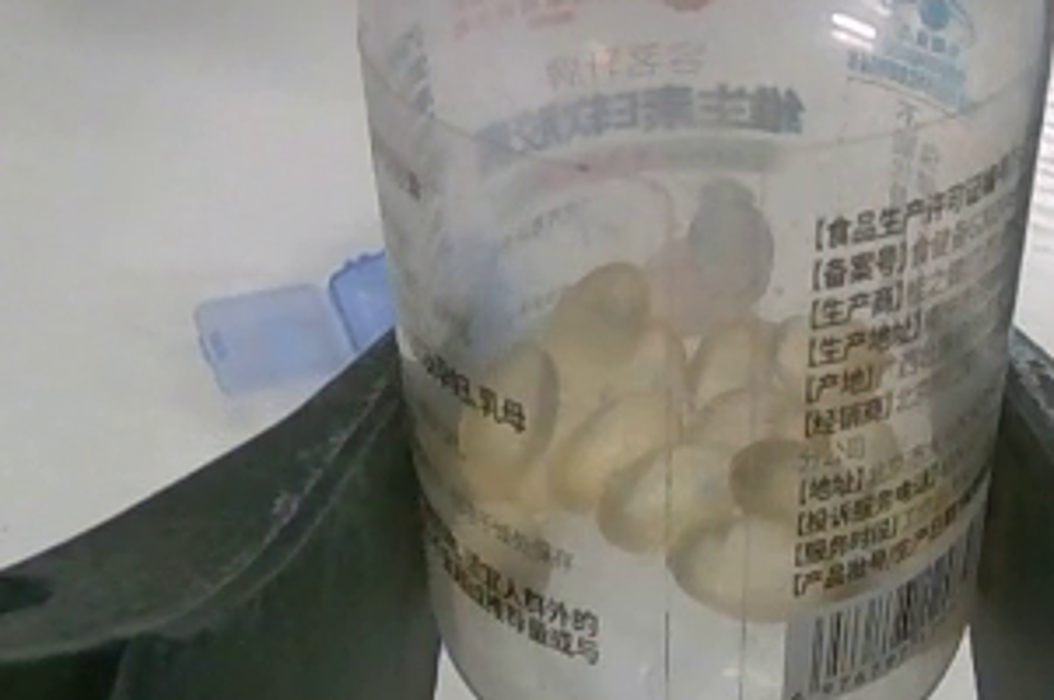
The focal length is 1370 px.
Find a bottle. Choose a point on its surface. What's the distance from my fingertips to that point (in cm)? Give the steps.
Where the fingertips would meet: pixel (714, 324), depth ≈ 14.9 cm
Bottle: pixel (709, 8), depth ≈ 8.8 cm
Forward = object depth − fingertip depth = 8.8 − 14.9 = -6.1 cm
Right of the fingertips ≈ 0.0 cm
Down from the fingertips ≈ -2.7 cm
Straight-line distance = √(forward² + right² + down²) = √((-6.1)² + 0.0² + (-2.7)²) = 6.7 cm
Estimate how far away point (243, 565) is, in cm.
8.3
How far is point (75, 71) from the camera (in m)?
0.448
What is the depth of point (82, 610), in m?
0.074
